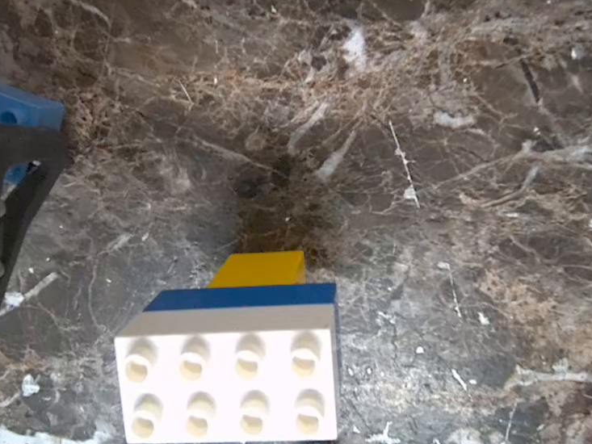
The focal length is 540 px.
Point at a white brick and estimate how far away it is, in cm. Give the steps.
Location: (200, 393)
Opposite edges: (118, 379), (337, 372)
Size in pixels = sqrt((337 - 118)^2 + (379 - 372)^2) = 219 px
True size: about 6.3 cm
Depth = focal length * true size / size in pixels = 540 * 6.3 / 219 = 15.5 cm
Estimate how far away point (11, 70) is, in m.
0.23
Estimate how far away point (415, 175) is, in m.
0.22
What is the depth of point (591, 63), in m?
0.21
